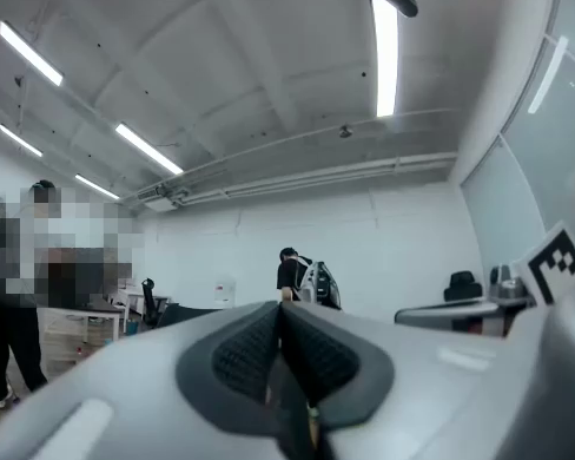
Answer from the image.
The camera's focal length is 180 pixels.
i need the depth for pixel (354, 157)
Approximately 292 cm.
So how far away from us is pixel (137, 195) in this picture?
Close to 357 cm.
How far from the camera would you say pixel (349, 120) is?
Somewhere near 275 cm.
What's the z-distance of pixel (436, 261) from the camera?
Pixel (436, 261) sits about 221 cm away.
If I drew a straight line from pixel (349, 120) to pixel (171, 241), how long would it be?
461 cm or so.
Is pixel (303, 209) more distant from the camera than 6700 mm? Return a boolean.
False
